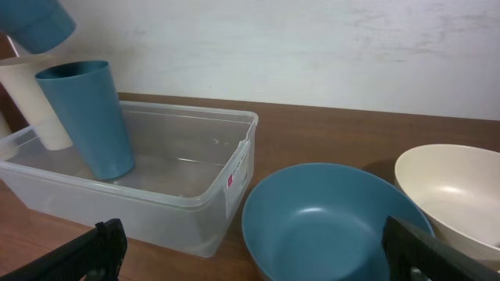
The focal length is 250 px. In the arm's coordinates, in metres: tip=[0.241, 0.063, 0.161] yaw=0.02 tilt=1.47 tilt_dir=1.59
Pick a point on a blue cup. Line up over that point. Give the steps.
Blue cup: at (75, 83)
Going straight down, the gripper lands: below the image
Gap right in the image ≈ -0.216 m
Gap up in the image ≈ 0.239 m
Image right, in the arm's axes = (cos(yaw), sin(yaw)) = (cos(0.02), sin(0.02)) = (1.000, 0.020)
Image up, in the arm's axes = (-sin(yaw), cos(yaw)) = (-0.020, 1.000)
Move = gap right × image right + gap up × image up = -0.216 × (1.000, 0.020) + 0.239 × (-0.020, 1.000) = (-0.221, 0.235) m
Goal = tip + move = (0.241, 0.063) + (-0.221, 0.235) = (0.020, 0.298) m
Distance to move = √((-0.221)² + 0.235²) = 0.323 m
Lined up before the move (within 0.02 m)? 0.323 ≥ 0.02, so no
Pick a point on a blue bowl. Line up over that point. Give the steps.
Blue bowl: at (320, 206)
Going straight down, the gripper lands: below the image
Gap right in the image ≈ 0.081 m
Gap up in the image ≈ 0.164 m
Image right, in the arm's axes = (cos(yaw), sin(yaw)) = (cos(0.02), sin(0.02)) = (1.000, 0.020)
Image up, in the arm's axes = (-sin(yaw), cos(yaw)) = (-0.020, 1.000)
Move = gap right × image right + gap up × image up = 0.081 × (1.000, 0.020) + 0.164 × (-0.020, 1.000) = (0.078, 0.166) m
Goal = tip + move = (0.241, 0.063) + (0.078, 0.166) = (0.319, 0.229) m
Distance to move = √(0.078² + 0.166²) = 0.183 m
Lined up before the move (within 0.02 m)? 0.183 ≥ 0.02, so no
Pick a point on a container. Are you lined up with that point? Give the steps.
Container: at (174, 199)
Going straight down, the gripper lands: below the image
Gap right in the image ≈ -0.070 m
Gap up in the image ≈ 0.103 m
Image right, in the arm's axes = (cos(yaw), sin(yaw)) = (cos(0.02), sin(0.02)) = (1.000, 0.020)
Image up, in the arm's axes = (-sin(yaw), cos(yaw)) = (-0.020, 1.000)
Move = gap right × image right + gap up × image up = -0.070 × (1.000, 0.020) + 0.103 × (-0.020, 1.000) = (-0.072, 0.102) m
Goal = tip + move = (0.241, 0.063) + (-0.072, 0.102) = (0.169, 0.165) m
Distance to move = √((-0.072)² + 0.102²) = 0.125 m
Lined up (within 0.02 m)? 0.125 ≥ 0.02, so no
